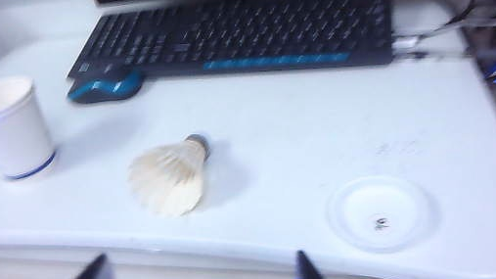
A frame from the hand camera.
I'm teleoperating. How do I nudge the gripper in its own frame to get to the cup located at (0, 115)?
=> left 21.6 cm, down 14.9 cm, forward 25.8 cm
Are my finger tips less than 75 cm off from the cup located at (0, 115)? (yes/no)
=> yes
